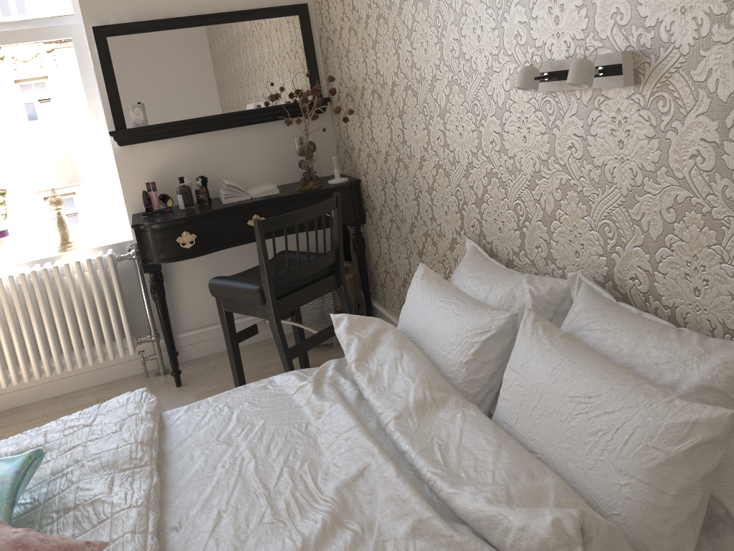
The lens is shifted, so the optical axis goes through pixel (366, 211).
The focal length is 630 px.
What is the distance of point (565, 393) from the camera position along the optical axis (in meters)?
1.19

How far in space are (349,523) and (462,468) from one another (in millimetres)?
237

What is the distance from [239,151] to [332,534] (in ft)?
7.88

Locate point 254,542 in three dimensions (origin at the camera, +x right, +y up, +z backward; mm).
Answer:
(-212, -619, -1186)

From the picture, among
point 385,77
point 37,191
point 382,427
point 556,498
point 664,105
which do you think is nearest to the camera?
point 556,498

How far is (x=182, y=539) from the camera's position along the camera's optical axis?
48.2 inches

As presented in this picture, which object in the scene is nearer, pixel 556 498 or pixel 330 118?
pixel 556 498

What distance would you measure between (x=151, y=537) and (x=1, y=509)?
302 mm

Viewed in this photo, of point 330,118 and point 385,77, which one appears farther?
point 330,118

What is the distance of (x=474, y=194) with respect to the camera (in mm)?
2064

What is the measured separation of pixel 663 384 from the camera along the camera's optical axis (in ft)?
3.77

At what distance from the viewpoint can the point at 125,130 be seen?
3045 mm

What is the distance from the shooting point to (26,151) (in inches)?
115

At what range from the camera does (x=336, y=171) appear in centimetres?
318

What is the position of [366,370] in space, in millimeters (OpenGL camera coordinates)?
(-1, -420, -1673)

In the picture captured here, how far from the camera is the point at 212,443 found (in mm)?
1558

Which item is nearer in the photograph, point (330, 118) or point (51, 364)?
point (51, 364)

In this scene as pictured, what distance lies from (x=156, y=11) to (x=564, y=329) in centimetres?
253

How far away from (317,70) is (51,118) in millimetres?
1314

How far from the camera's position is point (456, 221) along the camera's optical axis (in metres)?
2.23

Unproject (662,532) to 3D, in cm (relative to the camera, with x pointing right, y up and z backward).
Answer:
(46, -49, -97)

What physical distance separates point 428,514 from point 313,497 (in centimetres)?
29

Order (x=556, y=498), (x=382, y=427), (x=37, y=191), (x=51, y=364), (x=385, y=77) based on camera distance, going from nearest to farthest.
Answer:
(x=556, y=498), (x=382, y=427), (x=385, y=77), (x=51, y=364), (x=37, y=191)
